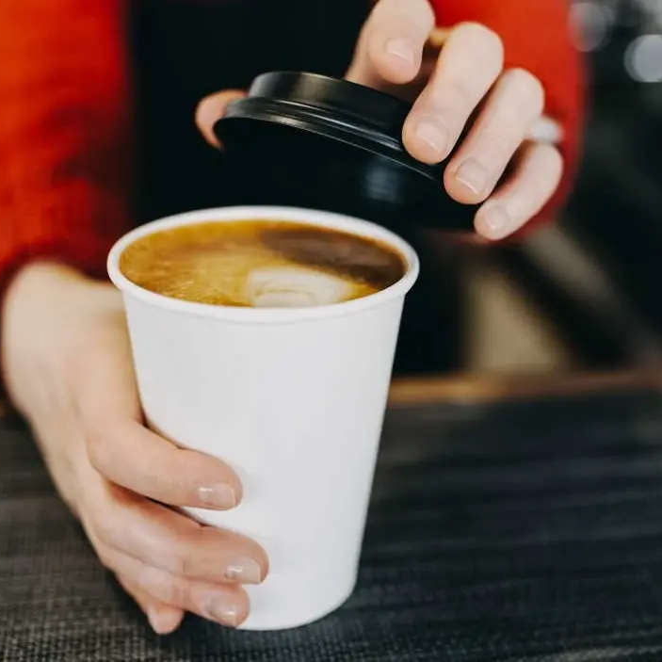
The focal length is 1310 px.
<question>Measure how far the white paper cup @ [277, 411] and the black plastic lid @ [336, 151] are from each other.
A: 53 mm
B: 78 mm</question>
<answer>B</answer>
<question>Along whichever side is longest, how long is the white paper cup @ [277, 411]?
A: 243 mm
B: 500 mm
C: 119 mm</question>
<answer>C</answer>
